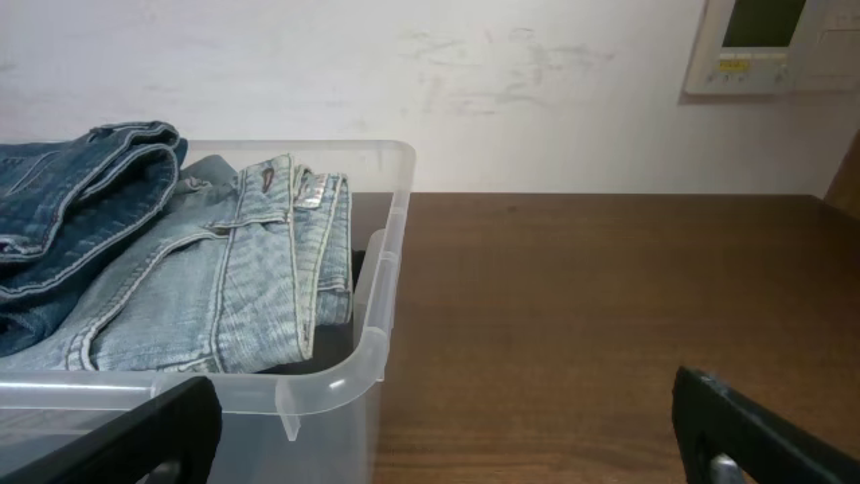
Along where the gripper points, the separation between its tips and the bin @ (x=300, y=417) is 1.3 inches.
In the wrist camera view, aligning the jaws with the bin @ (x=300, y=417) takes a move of 1.6 inches to the left and 1.6 inches down.
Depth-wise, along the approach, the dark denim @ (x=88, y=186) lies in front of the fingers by 6.7 inches.
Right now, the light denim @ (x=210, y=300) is 6.3 inches from the gripper tips.
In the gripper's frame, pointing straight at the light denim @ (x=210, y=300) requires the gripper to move down.
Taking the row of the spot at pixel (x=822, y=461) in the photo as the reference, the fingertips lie above it.
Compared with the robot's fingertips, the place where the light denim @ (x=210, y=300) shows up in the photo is higher.
